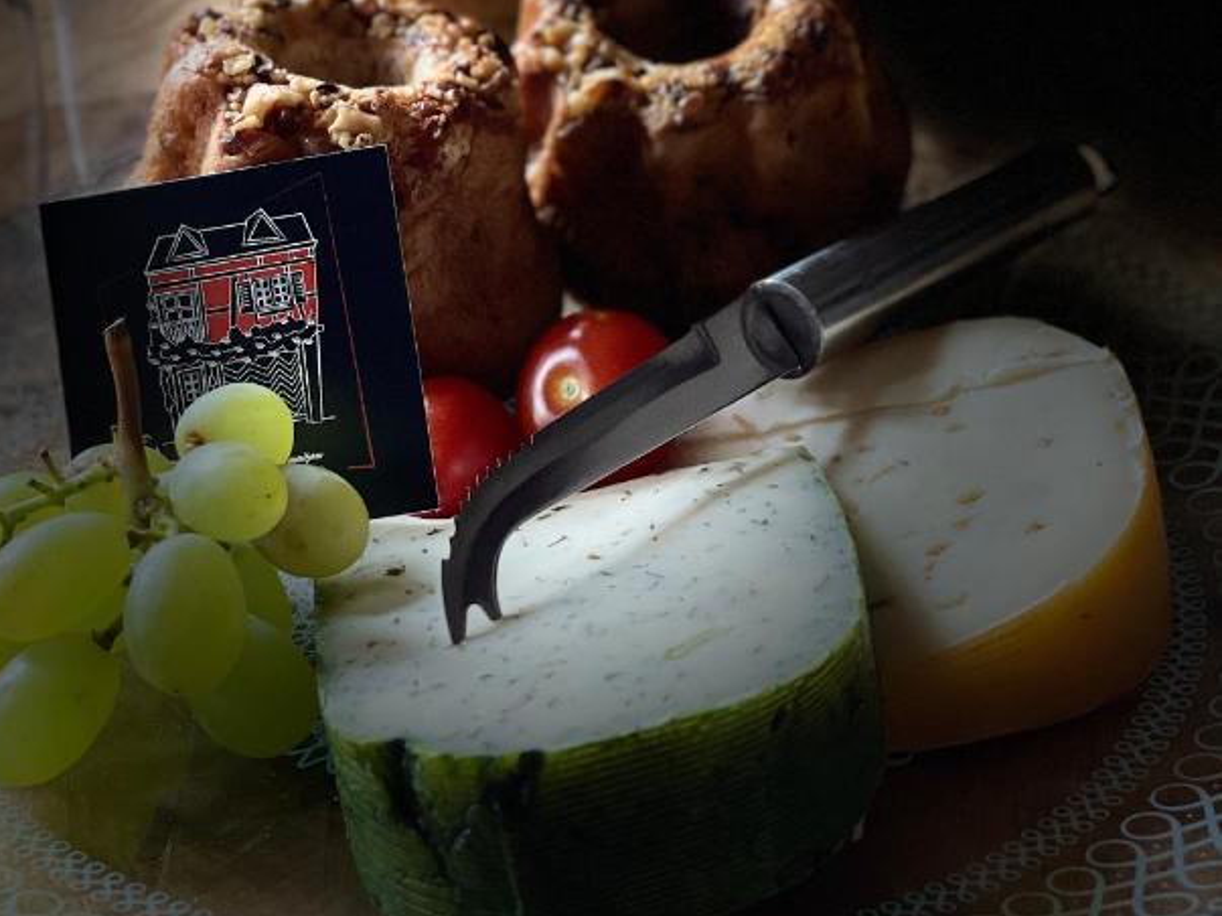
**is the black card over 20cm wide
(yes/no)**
no

